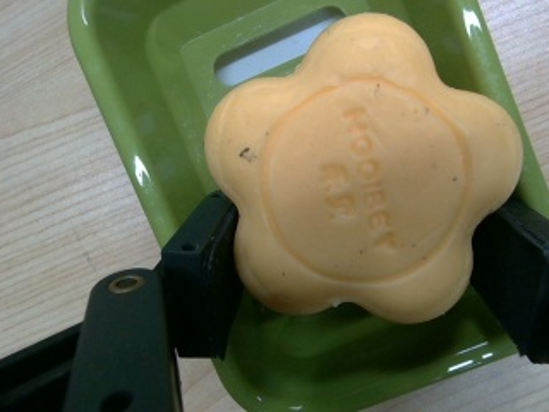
Do you know how wide the yellow flower-shaped soap is? In cm, please.
=> 6 centimeters
What's the z-distance of the yellow flower-shaped soap from the camera? In cm, please.
=> 6 centimeters
Along the viewing direction, how far away is the green dish? In cm, please.
=> 11 centimeters
